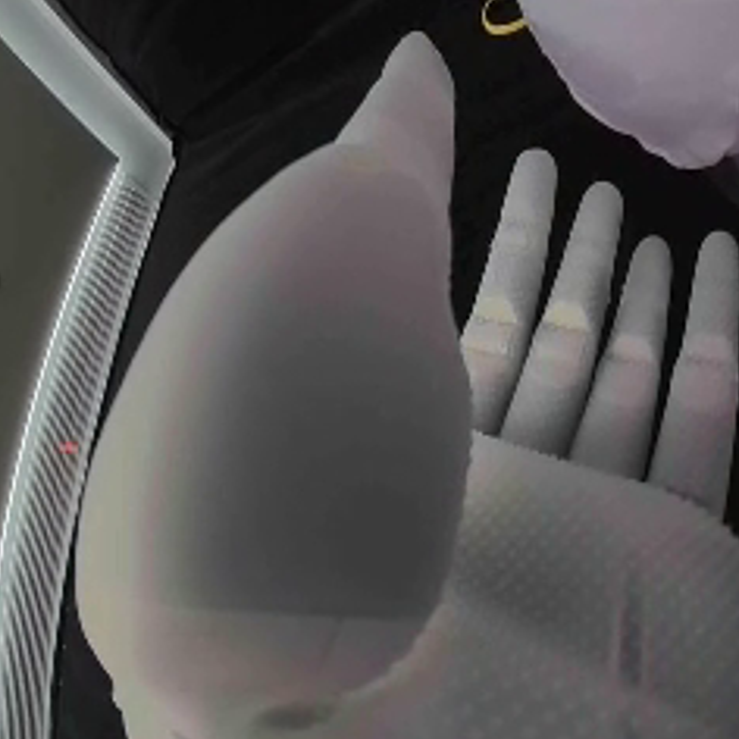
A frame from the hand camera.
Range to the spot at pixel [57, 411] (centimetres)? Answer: It's roughly 115.6 cm from the lens.
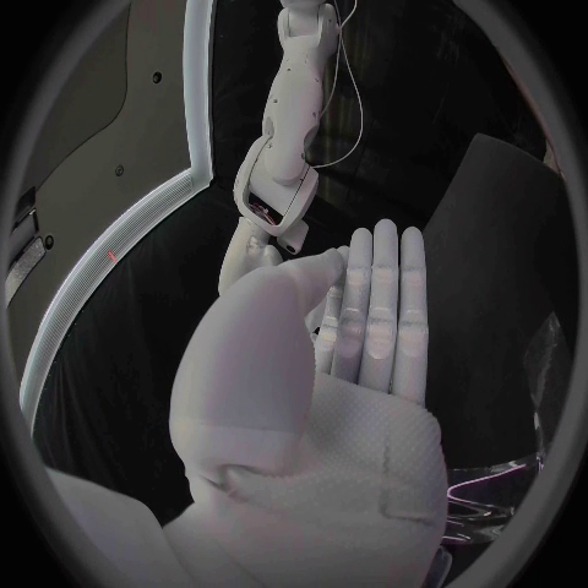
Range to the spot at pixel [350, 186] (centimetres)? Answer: It's roughly 89.6 cm from the lens.
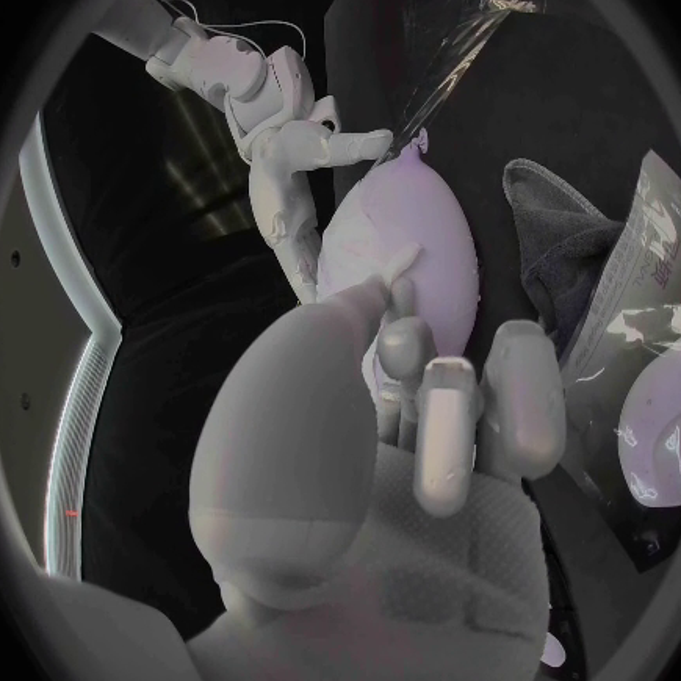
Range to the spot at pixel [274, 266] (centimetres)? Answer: It's roughly 117.5 cm from the lens.
